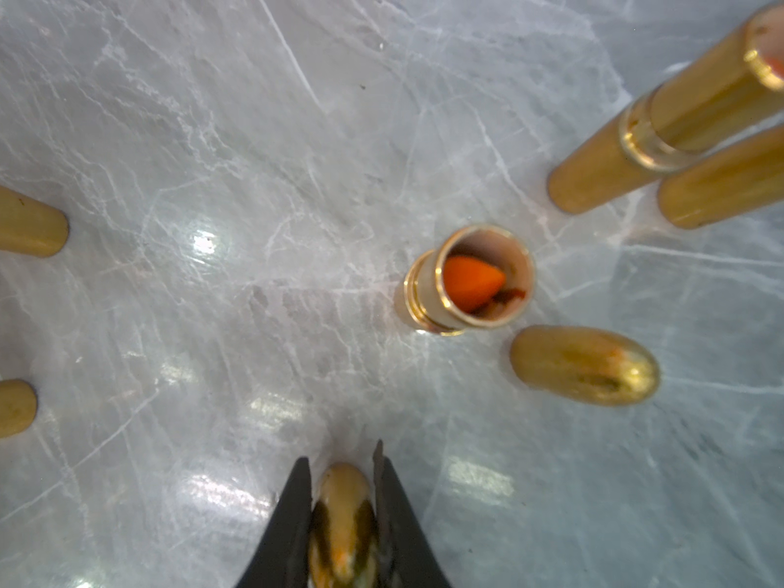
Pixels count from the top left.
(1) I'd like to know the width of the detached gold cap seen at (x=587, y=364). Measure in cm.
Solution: About 1.7 cm
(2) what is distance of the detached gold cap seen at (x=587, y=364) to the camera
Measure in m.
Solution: About 0.078 m
